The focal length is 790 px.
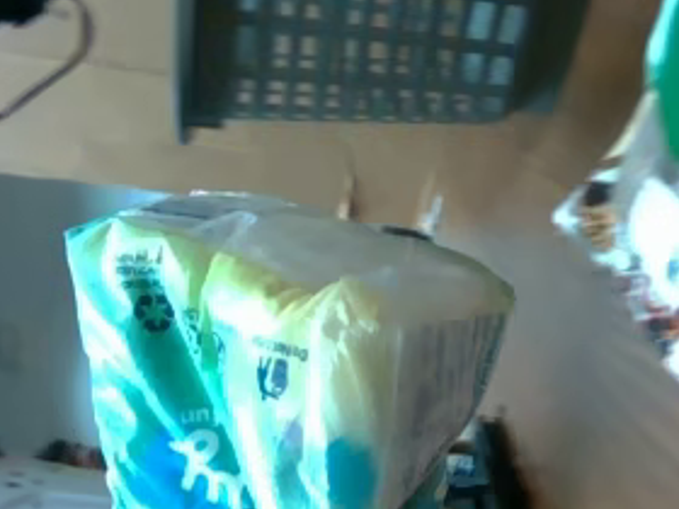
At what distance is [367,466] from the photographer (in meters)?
0.08

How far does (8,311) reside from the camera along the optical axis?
13.767 feet

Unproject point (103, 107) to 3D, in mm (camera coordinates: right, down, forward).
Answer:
(-280, -174, 940)

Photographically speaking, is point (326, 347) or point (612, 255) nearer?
point (326, 347)

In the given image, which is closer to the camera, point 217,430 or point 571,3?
point 217,430

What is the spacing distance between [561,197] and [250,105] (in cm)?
23.1

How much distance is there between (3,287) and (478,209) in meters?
3.87

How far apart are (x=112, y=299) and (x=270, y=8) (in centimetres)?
45.4

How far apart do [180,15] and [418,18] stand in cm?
16.0

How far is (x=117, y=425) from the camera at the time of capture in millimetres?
112

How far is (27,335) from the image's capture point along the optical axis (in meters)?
4.27

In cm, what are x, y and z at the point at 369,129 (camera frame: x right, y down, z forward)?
(3.8, -15.4, 97.5)

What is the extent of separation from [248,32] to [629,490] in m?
0.37

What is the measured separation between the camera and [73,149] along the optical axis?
95.9cm

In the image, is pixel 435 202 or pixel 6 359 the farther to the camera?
pixel 6 359

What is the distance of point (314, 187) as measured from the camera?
39.67 inches

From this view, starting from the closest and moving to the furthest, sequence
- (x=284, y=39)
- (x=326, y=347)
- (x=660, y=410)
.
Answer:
(x=326, y=347) < (x=660, y=410) < (x=284, y=39)

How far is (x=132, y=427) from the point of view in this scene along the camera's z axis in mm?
112

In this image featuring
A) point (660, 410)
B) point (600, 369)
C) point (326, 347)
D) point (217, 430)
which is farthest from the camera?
point (600, 369)

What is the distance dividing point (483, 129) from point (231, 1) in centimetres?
35.8

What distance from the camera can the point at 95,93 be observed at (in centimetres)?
93.2

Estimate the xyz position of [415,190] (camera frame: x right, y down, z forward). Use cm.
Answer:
(9.9, -8.3, 101.5)

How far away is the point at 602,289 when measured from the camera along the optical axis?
0.47 meters
